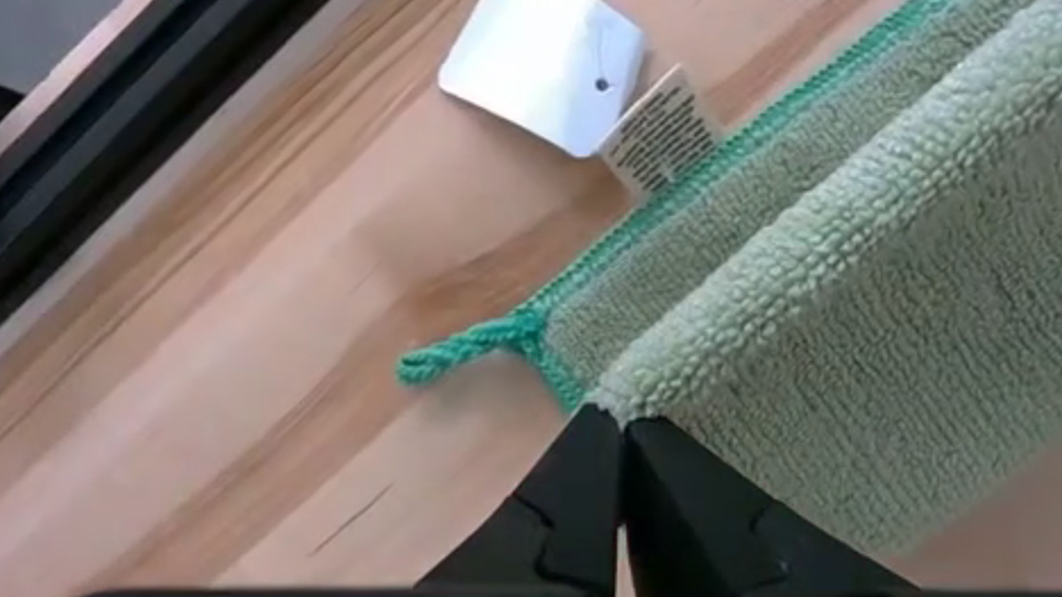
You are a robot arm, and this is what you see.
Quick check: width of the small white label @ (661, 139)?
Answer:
0.024 m
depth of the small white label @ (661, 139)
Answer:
0.161 m
